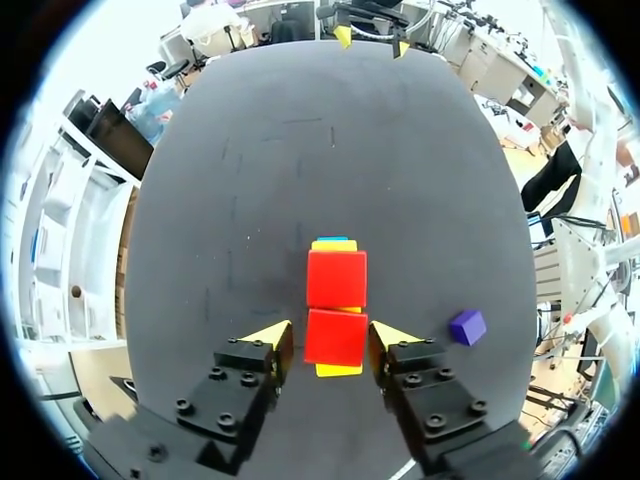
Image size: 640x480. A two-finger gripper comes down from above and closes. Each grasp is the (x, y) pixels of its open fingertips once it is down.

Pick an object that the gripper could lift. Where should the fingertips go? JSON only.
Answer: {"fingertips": [[437, 319], [484, 337]]}

